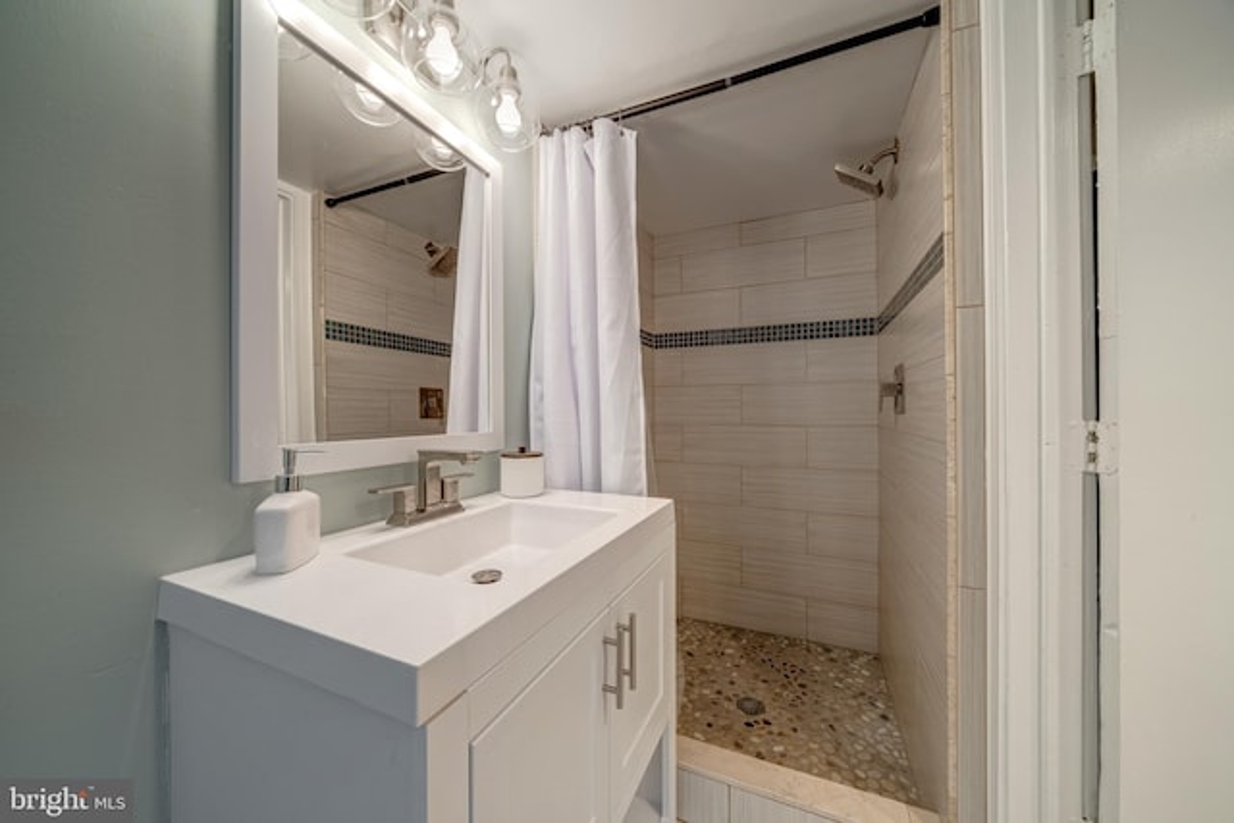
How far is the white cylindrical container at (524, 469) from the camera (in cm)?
111.1
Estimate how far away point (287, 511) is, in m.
0.58
